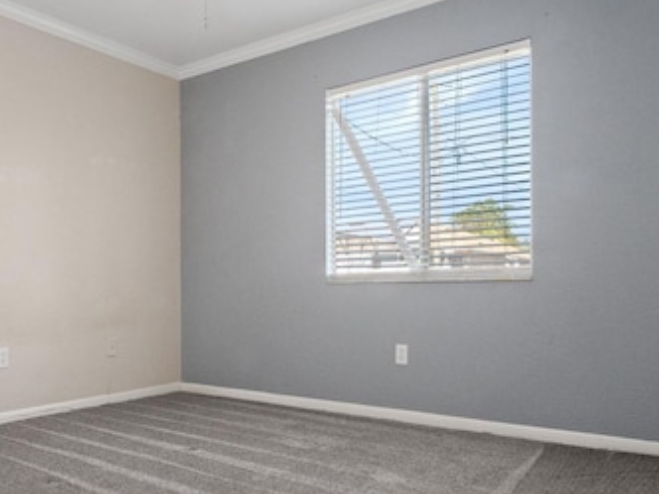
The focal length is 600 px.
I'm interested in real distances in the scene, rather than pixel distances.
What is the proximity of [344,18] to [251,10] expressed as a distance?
620 mm

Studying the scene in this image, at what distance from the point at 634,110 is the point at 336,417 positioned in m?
2.30

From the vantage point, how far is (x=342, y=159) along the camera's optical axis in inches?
163

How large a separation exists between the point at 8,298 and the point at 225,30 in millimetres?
2320

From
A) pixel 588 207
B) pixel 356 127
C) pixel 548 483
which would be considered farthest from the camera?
pixel 356 127

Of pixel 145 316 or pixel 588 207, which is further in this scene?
pixel 145 316

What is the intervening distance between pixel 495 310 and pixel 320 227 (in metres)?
1.26

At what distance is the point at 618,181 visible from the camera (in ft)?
10.6

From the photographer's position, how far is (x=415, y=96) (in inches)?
153

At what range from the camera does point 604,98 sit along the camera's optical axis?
3.30m

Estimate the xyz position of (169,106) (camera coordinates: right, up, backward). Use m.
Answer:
(-1.31, 1.14, -4.80)

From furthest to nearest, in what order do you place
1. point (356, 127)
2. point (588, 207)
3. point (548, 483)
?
point (356, 127), point (588, 207), point (548, 483)

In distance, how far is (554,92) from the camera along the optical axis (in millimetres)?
3427

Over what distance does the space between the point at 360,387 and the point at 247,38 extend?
257cm

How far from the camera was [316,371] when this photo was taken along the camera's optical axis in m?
4.06

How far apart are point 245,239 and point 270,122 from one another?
868 mm

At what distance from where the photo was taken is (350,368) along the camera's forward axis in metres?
3.93

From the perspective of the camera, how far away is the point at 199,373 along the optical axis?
461cm

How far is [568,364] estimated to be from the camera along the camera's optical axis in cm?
328

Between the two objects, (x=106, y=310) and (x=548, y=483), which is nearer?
(x=548, y=483)

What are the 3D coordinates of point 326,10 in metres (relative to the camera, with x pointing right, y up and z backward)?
(-0.05, 1.50, -4.00)

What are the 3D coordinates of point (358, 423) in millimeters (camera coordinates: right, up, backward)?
(157, -1066, -3598)

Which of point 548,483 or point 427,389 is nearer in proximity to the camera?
point 548,483
